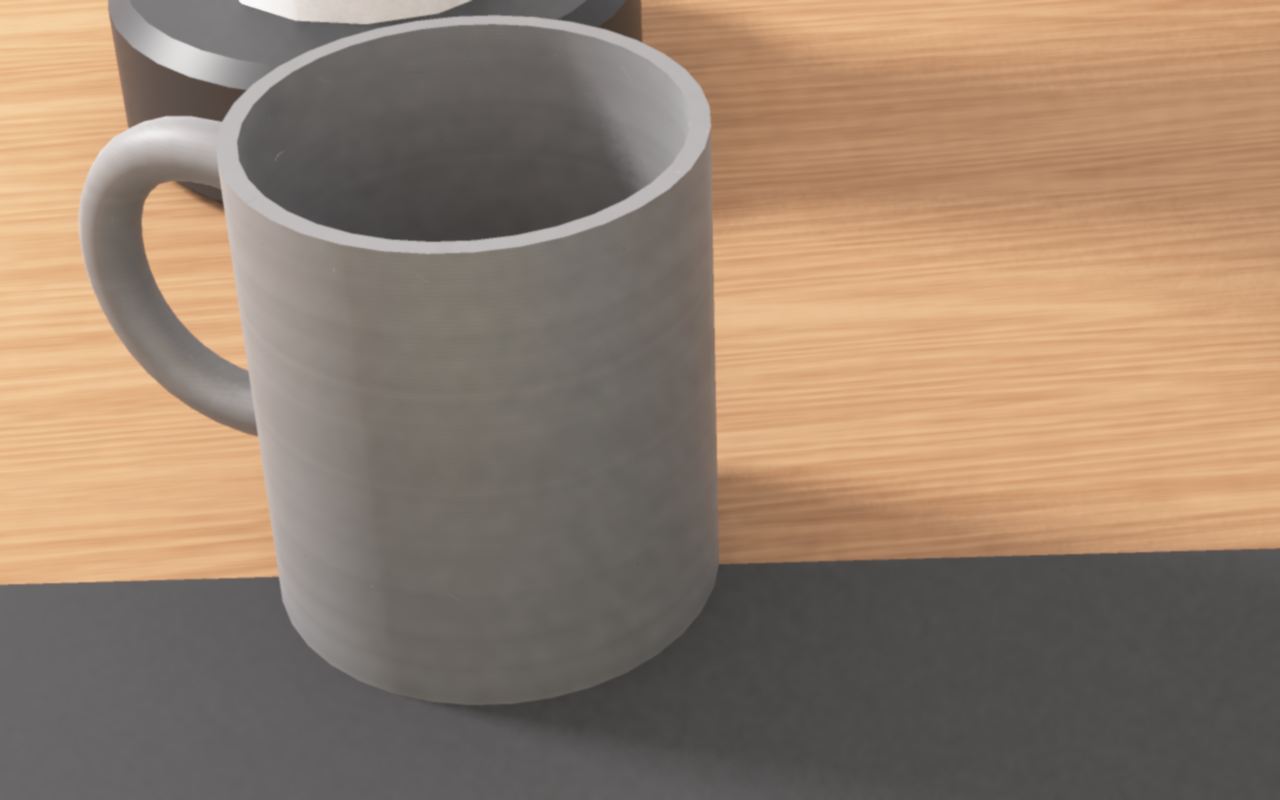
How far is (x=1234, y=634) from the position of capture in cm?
38.0

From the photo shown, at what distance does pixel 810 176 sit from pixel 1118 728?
173mm

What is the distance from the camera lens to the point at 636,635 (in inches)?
14.76

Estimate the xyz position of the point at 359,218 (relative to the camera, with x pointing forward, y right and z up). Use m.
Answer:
(0.394, -0.045, 0.029)

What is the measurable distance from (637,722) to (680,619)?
21 mm

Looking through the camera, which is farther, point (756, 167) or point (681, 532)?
point (756, 167)

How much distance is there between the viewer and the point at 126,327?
40.2cm

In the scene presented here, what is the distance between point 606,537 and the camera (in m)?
0.361

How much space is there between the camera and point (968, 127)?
0.519 metres

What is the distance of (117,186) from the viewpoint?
38.6 centimetres

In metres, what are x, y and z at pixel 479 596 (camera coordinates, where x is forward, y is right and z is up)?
(0.360, -0.023, -0.029)

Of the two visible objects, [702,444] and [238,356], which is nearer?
[702,444]

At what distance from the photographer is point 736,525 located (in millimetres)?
410

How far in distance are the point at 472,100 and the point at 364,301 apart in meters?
0.067

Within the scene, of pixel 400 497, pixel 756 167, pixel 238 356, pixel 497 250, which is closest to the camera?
pixel 497 250

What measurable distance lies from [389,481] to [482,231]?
0.067 m

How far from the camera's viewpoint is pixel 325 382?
0.346 meters

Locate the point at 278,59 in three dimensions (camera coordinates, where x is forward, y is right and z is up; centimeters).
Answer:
(47.8, -7.0, 6.6)

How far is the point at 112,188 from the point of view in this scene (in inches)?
15.21

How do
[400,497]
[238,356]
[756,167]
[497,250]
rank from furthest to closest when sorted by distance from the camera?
[756,167]
[238,356]
[400,497]
[497,250]

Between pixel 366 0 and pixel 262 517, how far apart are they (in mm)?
122

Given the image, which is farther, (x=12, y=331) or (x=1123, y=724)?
(x=12, y=331)

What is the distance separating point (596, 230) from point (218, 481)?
0.120 meters
